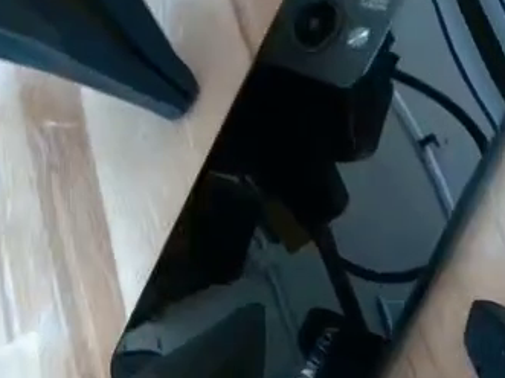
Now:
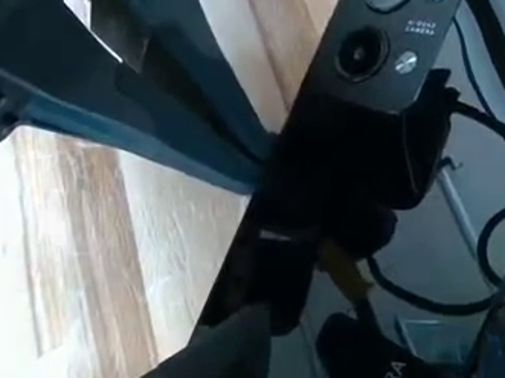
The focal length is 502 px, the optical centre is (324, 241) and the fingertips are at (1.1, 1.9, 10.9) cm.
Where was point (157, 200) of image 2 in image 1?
[129, 181]
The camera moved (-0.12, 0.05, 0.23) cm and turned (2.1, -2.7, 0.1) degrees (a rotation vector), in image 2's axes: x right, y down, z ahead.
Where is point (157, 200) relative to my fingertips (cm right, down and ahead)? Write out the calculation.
Match in image 1: (129, 181)
Lens distortion: small
With the camera's turn undone = (129, 181) rotated by (-2.1, 2.7, -0.1) degrees = (156, 201)
Disparity in x = 156 - 157 = -1 px, too small to triangulate
Depth ≈ 18.1 cm
Right of the camera = (x - centre x) × depth / focal length = (157 - 324) × 18.1 / 502 = -6.0 cm
Down from the camera = (y - centre y) × depth / focal length = (200 - 241) × 18.1 / 502 = -1.5 cm
Offset = (right, down, depth) - fingertips = (-6.0, -1.5, 18.1) - (1.1, 1.9, 10.9) = (-7.1, -3.4, 7.2) cm
Between the fingers? no
